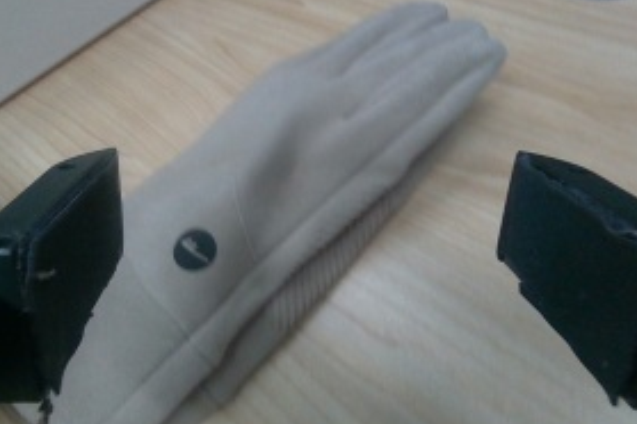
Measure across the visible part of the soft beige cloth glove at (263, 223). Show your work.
Actual size ≈ 6.6 cm
Edges: (190, 150), (303, 263)
Apparent size = √((303 − 190)² + (263 − 150)²) = 160 px
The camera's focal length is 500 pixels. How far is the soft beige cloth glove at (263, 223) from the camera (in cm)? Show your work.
Depth = focal length × actual size / apparent size = 500 × 6.6 / 160 = 20.6 cm
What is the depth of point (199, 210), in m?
0.176
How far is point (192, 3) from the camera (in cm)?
34.7
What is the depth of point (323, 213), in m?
0.194
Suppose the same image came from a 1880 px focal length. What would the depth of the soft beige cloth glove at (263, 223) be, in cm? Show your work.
Depth = focal length × actual size / apparent size = 1880 × 6.6 / 160 = 77.5 cm
